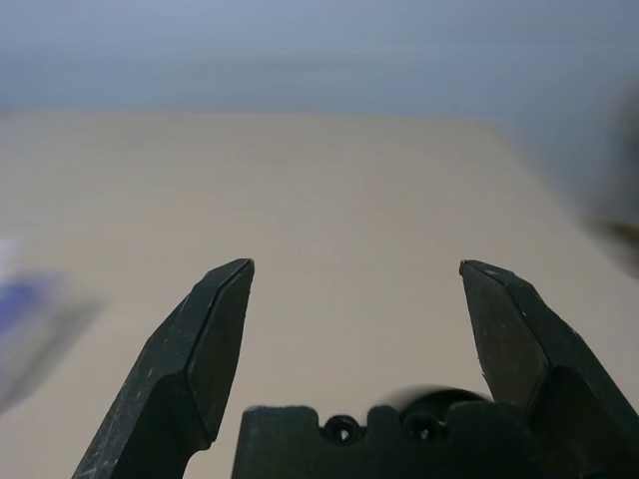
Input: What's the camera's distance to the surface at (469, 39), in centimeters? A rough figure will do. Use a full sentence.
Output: The surface at (469, 39) appears at a camera distance of 120 cm.
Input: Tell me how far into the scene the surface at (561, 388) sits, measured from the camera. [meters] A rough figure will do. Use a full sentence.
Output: Measured from the camera, the surface at (561, 388) is 0.08 m away.
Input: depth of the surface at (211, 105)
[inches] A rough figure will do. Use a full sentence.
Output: The surface at (211, 105) has a depth from the camera of 53 in.
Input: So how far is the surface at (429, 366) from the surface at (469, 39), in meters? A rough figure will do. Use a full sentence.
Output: Measured point to point, the surface at (429, 366) and the surface at (469, 39) are 1.19 m apart.
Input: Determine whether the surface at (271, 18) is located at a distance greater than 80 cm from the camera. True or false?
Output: True.
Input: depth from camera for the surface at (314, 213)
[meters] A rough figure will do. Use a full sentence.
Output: The distance between the lens and the surface at (314, 213) is 0.56 m.
